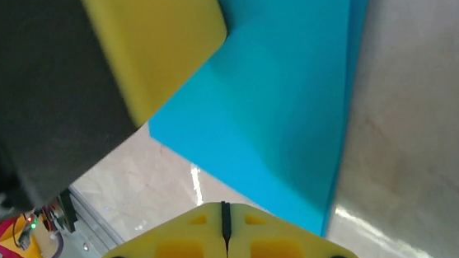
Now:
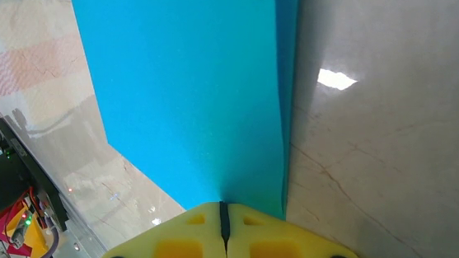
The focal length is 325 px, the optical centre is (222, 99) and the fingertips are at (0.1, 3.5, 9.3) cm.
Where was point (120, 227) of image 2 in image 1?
[145, 215]
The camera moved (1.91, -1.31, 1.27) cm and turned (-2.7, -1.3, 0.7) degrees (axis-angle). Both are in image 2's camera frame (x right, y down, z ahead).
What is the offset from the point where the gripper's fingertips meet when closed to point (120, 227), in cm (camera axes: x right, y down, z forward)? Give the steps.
In image 1: (145, 215)
Lens distortion: small
Without the rotation = (145, 215) rotated by (2.7, 1.3, -0.7) degrees = (155, 198)
Disparity in x = 155 - 120 = 35 px
Pixels from centre = 155 - 222 = -67 px
Depth = (focal length * move right - pixels from centre * move ahead) / disparity = (325 * 1.91 - (-67) * 1.27) / 35 = (620.75 - (-85.09)) / 35 = 705.84 / 35 = 20.2 cm
Right of the camera = (x - centre x) * depth / focal length = (120 - 222) * 20.2 / 325 = -6.3 cm
Down from the camera = (y - centre y) * depth / focal length = (227 - 99) * 20.2 / 325 = 8.0 cm
Offset = (right, down, depth) - fingertips = (-6.3, 8.0, 20.2) - (0.1, 3.5, 9.3) = (-6.4, 4.5, 10.9) cm
Between the fingers? no
